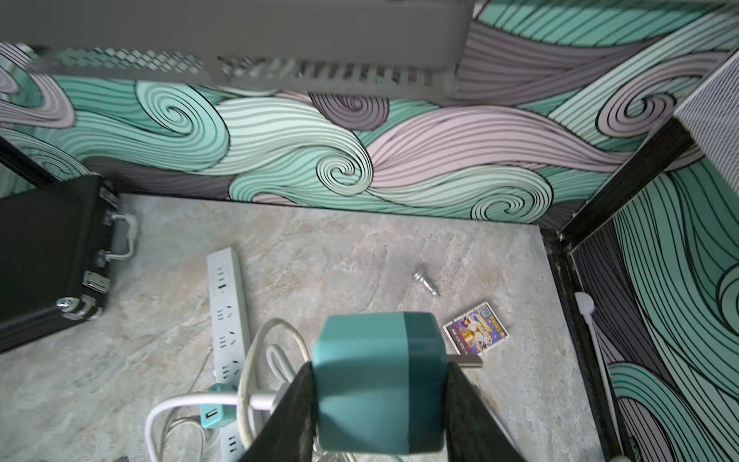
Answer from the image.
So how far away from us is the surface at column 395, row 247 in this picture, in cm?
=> Roughly 51.4 cm
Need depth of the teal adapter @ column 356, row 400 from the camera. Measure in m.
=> Roughly 0.082 m
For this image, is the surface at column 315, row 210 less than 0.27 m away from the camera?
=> No
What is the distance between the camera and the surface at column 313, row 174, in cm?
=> Roughly 53.4 cm
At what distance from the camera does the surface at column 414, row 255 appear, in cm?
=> Roughly 50.5 cm
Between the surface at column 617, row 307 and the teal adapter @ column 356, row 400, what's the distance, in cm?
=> Roughly 51.6 cm
